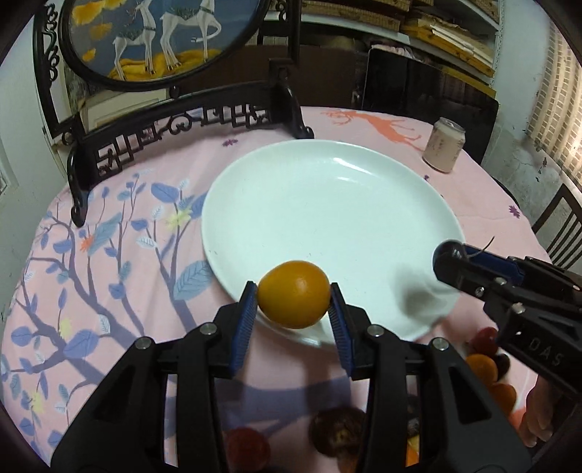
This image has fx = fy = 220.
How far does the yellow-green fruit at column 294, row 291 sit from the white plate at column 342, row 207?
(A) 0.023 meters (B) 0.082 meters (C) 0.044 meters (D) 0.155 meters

(D)

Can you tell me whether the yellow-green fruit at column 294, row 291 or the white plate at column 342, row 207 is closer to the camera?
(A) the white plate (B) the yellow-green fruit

(B)

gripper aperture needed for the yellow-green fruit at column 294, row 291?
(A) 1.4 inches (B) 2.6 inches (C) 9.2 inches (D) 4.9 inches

(A)

